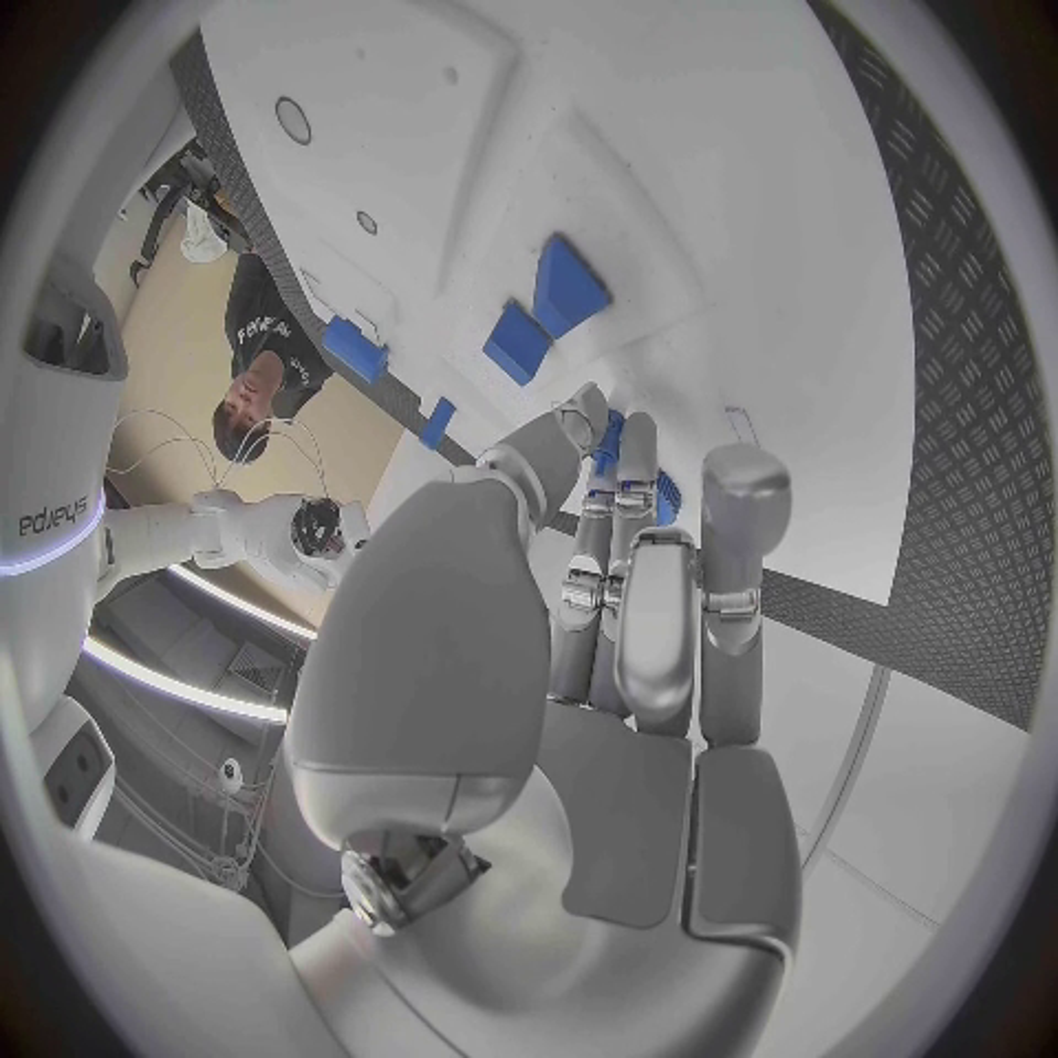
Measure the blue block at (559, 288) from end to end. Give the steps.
Physical span ~ 1.8 cm
Endpoints: (539, 263), (583, 318)
Apparent span = sqrt((583 - 539)**2 + (318 - 263)**2) = 70 px
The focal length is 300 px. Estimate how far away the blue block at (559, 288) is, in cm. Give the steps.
Distance = focal length * physical span / apparent span = 300 * 1.8 / 70 = 7.7 cm
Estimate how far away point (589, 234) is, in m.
0.06
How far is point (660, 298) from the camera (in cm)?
6.8
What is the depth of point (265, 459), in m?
1.44
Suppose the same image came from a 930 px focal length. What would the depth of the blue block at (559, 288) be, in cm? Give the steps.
Distance = focal length * physical span / apparent span = 930 * 1.8 / 70 = 23.9 cm
